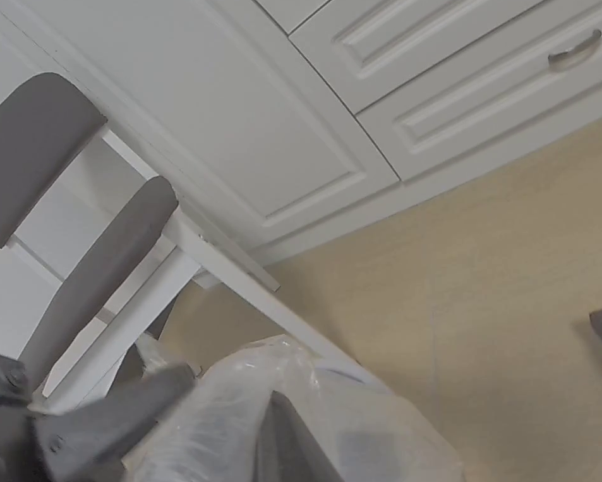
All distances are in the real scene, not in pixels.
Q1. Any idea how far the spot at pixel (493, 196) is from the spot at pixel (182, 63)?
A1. 639mm

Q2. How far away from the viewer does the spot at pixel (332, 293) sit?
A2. 735mm

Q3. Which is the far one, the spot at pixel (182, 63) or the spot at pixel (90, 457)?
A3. the spot at pixel (182, 63)

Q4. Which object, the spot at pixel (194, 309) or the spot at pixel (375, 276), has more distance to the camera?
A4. the spot at pixel (194, 309)

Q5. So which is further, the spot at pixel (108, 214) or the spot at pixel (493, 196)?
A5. the spot at pixel (108, 214)

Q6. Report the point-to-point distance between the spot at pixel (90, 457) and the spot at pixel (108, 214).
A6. 977mm

